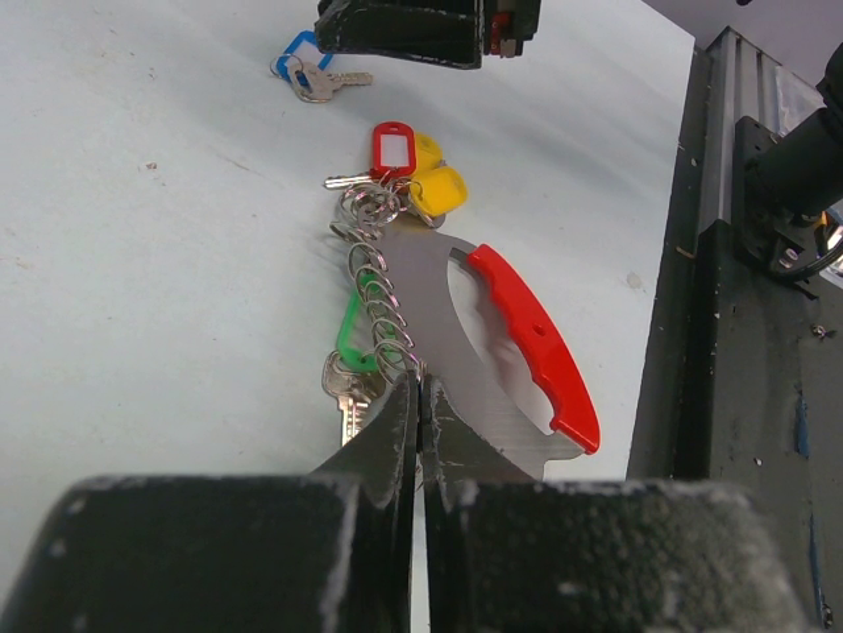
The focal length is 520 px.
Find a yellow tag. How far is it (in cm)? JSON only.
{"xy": [437, 190], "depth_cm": 25.9}
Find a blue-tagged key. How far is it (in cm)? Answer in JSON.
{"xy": [303, 49], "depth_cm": 29.2}
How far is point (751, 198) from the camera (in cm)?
38.3
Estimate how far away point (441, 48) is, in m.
0.24
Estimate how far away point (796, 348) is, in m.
0.32
